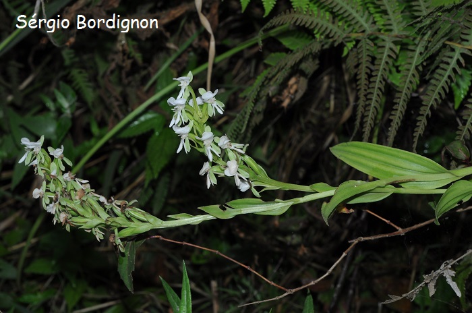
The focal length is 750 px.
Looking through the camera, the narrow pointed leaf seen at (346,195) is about 405 millimetres away.
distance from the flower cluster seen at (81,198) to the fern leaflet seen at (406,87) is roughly 213 millimetres
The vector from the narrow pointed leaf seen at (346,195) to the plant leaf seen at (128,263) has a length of 133 millimetres.
